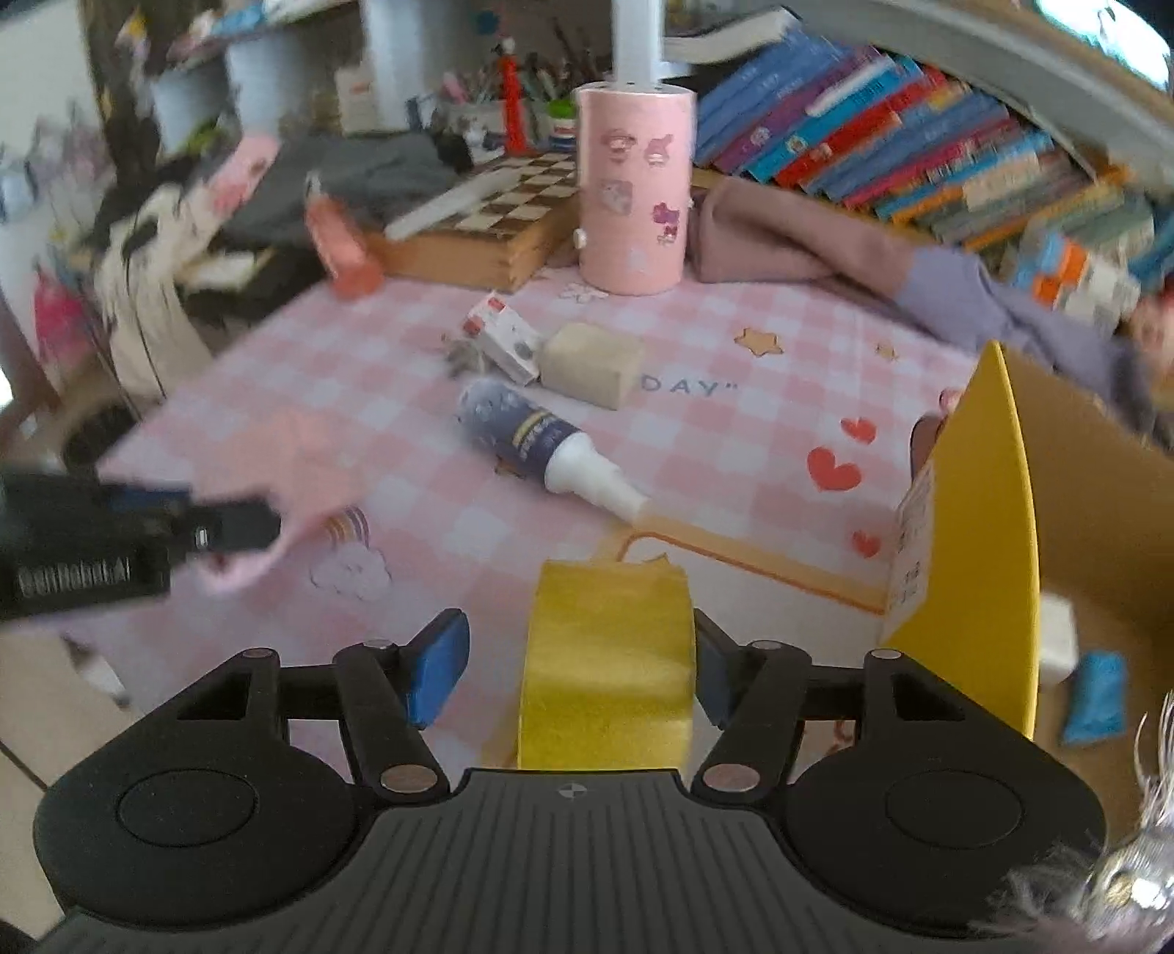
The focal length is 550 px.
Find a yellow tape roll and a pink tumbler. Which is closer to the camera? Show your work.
Yellow tape roll: pixel (609, 680), depth: about 10.8 cm
Pink tumbler: pixel (633, 133), depth: about 30.6 cm
Compare the depths: 10.8 < 30.6
Closer to the camera: yellow tape roll
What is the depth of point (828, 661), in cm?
20.9
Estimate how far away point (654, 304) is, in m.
0.394
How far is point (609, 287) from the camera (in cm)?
40.0
